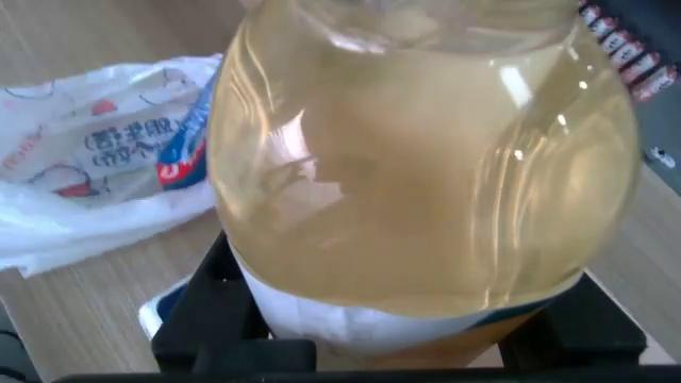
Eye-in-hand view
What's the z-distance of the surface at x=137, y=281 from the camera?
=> about 37.1 cm
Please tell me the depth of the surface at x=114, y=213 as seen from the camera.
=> about 32.6 cm
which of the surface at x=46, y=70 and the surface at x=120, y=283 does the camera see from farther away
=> the surface at x=46, y=70
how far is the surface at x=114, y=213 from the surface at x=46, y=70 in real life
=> about 27.1 cm
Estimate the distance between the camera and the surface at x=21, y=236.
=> about 30.9 cm
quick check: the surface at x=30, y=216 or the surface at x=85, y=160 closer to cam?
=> the surface at x=30, y=216
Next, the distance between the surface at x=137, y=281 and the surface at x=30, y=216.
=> about 11.8 cm
